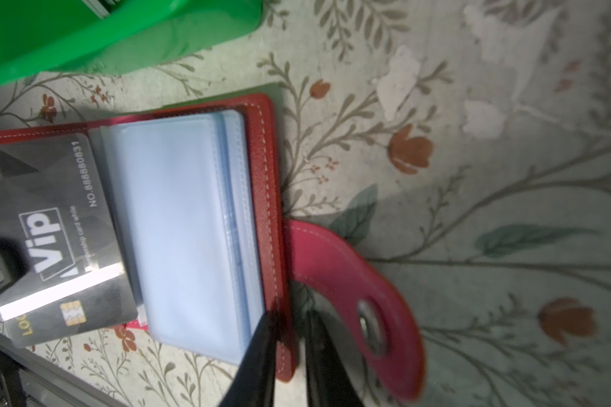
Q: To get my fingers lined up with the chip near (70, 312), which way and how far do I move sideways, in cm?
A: Roughly 10.1 cm left.
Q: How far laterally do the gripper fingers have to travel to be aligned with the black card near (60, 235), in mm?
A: I'd say 99 mm left.
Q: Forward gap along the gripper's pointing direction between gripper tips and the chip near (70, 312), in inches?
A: The chip near (70, 312) is 0.7 in ahead.
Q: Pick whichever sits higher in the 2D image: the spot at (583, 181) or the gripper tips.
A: The spot at (583, 181) is higher in the 2D image.
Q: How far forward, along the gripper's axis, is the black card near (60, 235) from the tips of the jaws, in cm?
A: About 2.6 cm, forward only.
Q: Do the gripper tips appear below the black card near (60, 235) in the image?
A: Yes.
